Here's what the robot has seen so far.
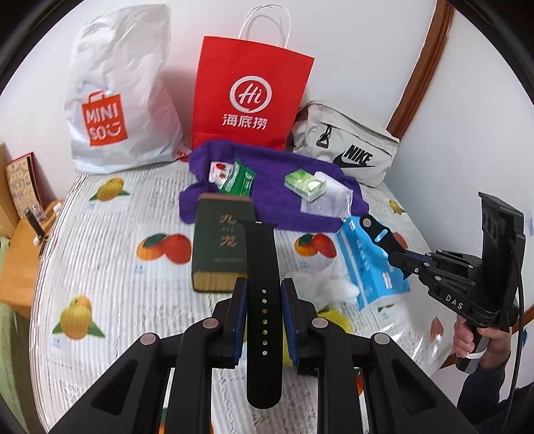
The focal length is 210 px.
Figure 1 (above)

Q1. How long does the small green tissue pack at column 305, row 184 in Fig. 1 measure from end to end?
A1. approx. 7.9 cm

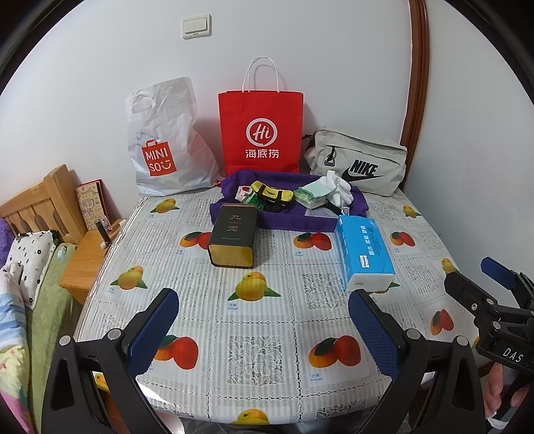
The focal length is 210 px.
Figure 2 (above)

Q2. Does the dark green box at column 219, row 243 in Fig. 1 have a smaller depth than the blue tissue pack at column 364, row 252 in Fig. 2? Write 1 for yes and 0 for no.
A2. 1

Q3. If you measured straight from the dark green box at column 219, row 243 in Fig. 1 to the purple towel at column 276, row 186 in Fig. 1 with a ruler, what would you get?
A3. approx. 23.2 cm

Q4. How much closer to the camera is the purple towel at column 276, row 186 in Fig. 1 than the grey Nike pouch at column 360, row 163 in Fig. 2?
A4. 13.0 cm

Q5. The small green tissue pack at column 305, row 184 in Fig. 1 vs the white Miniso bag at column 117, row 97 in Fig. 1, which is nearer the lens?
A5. the white Miniso bag

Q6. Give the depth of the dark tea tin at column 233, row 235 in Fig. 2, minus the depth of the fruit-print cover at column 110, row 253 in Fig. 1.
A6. 11.5 cm

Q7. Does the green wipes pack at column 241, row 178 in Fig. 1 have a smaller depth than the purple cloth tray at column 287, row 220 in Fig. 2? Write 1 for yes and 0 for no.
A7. 1

